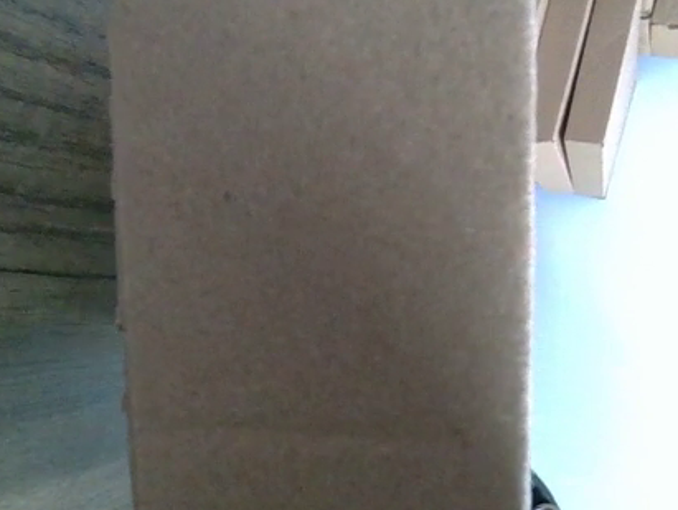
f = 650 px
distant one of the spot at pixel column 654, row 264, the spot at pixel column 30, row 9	The spot at pixel column 654, row 264.
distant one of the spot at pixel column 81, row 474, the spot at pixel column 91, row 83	The spot at pixel column 81, row 474.
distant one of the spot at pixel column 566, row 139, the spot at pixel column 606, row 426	The spot at pixel column 606, row 426.
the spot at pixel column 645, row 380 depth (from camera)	0.678 meters.
